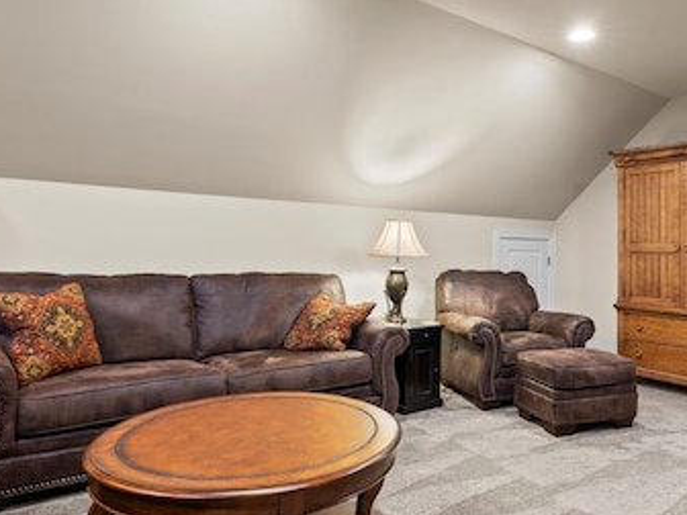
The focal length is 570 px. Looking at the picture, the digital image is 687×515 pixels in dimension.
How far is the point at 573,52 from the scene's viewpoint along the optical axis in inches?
149

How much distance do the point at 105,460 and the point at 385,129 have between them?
283 cm

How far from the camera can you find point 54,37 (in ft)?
9.55

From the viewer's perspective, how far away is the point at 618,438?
317cm

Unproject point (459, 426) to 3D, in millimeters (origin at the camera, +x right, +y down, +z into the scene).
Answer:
(742, 1051, 3510)

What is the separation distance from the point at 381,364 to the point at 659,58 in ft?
9.60

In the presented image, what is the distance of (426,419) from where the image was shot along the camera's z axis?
12.0 ft

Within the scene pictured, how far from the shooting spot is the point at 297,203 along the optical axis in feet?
14.3

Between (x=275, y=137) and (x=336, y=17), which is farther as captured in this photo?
(x=275, y=137)

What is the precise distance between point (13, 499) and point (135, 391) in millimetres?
613

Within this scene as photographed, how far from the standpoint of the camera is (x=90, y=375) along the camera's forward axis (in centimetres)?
294

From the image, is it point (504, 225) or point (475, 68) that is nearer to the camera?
point (475, 68)

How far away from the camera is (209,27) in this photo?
305 cm

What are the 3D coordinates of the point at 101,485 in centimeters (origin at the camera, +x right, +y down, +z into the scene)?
(-65, 62, 171)

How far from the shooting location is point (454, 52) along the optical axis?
357 centimetres

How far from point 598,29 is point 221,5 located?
226 centimetres

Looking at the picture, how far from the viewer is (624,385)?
3319 millimetres

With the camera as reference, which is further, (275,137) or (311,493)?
(275,137)

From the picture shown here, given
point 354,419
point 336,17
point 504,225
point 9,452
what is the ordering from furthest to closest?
point 504,225
point 336,17
point 9,452
point 354,419

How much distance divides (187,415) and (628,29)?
3.30 metres

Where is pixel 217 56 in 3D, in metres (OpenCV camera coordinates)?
(-0.66, -1.10, 3.20)

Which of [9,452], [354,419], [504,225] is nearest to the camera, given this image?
[354,419]

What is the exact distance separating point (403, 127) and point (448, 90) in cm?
42
